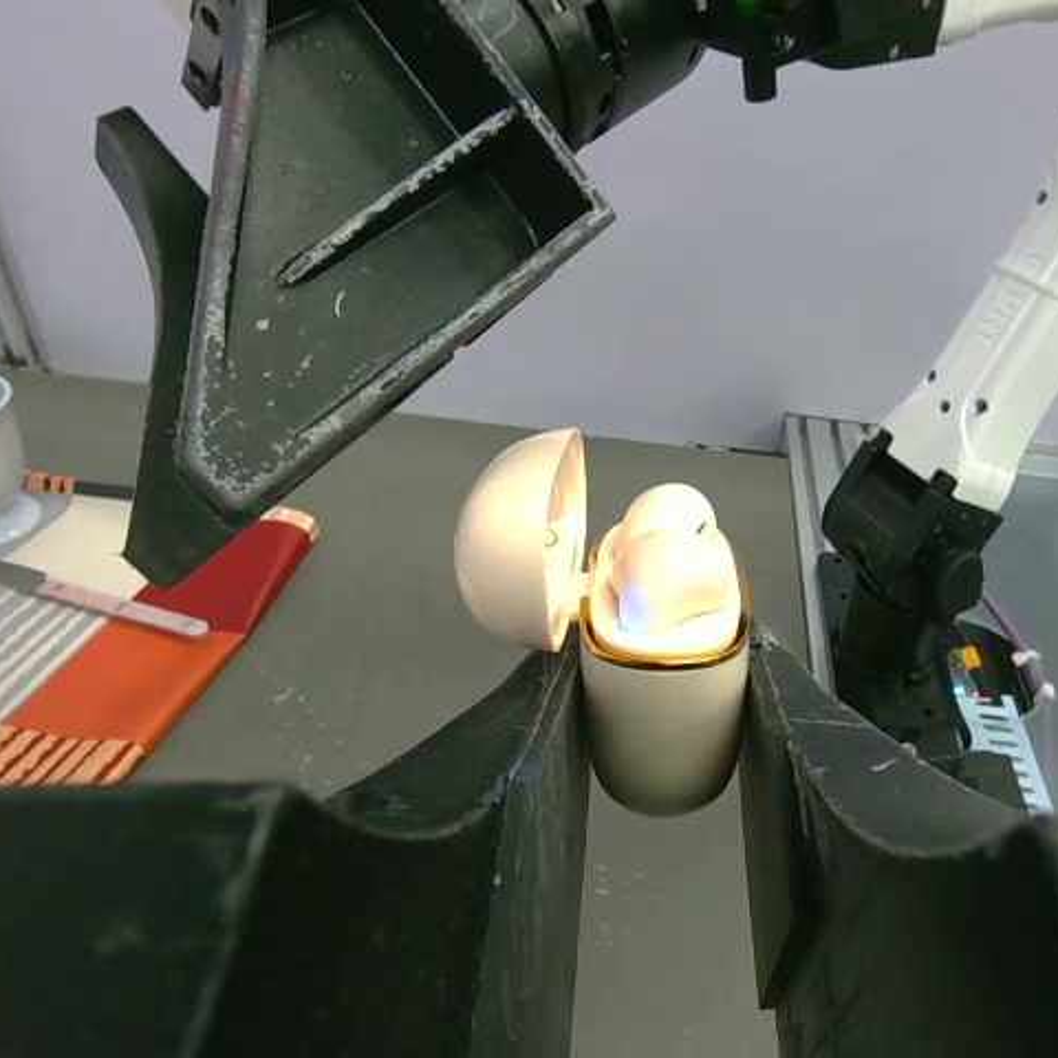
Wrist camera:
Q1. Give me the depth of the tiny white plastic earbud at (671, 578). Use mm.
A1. It's roughly 108 mm from the lens.

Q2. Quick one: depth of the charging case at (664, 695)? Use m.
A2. About 0.105 m from the camera.

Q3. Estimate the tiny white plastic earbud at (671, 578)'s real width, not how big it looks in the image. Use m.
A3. Looks like 0.014 m.

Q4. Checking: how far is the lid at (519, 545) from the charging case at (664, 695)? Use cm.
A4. 2.5 cm or so.

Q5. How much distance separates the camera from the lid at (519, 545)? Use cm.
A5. Approximately 10.4 cm.

